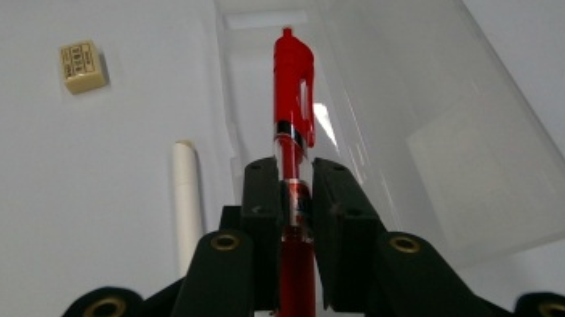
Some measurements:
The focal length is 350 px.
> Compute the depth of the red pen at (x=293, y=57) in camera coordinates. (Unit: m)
That's 0.120m.
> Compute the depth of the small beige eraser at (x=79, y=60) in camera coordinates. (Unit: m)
That's 0.225m.
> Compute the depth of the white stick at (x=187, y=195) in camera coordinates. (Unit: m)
That's 0.186m.
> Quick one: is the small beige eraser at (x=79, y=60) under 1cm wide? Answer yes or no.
No.
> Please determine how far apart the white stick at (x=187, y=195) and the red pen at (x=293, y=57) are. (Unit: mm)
98mm or so.
